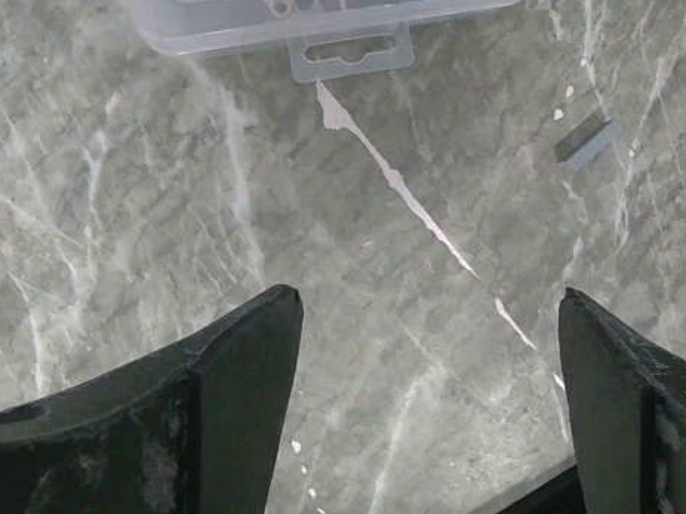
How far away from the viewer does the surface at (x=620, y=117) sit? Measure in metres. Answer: ~0.25 m
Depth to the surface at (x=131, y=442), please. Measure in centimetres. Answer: ~8 cm
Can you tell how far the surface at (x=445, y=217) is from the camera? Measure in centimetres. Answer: ~26 cm
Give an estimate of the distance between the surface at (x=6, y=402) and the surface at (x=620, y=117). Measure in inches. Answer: ~11 in
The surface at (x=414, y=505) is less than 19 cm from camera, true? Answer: no
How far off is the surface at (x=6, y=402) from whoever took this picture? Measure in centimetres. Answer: ~28 cm
